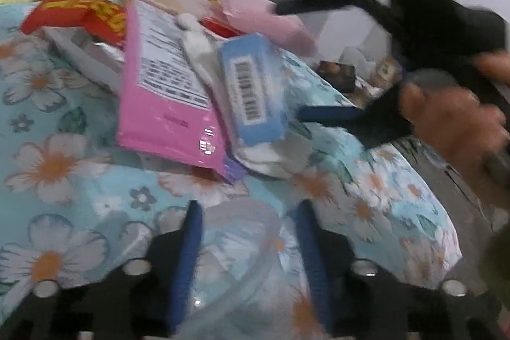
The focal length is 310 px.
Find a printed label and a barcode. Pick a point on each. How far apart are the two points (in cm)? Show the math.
Printed label: at (165, 89), depth ≈ 19.0 cm
Barcode: at (253, 89), depth ≈ 20.3 cm
Difference in the image plane ≈ 5.6 cm
Depth difference = 20.3 − 19.0 = 1.3 cm
Straight-line distance = √(difference in the image plane² + depth difference²) = √(5.6² + 1.3²) = 5.7 cm
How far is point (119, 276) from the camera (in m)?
0.074
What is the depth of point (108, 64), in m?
0.215
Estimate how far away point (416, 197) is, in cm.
31.2
